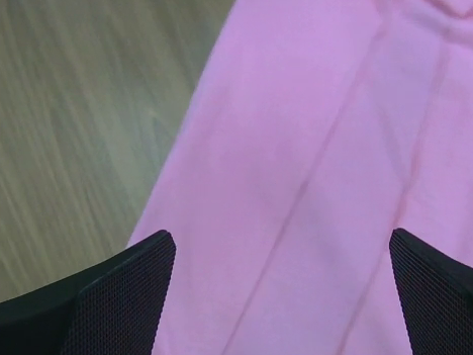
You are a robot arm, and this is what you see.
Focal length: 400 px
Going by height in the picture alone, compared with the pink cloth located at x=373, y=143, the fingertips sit lower.
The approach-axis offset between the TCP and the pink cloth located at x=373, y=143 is 14.4 centimeters.
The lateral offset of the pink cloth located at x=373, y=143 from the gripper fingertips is 6.7 centimeters to the right.
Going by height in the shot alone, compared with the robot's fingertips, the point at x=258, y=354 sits lower.
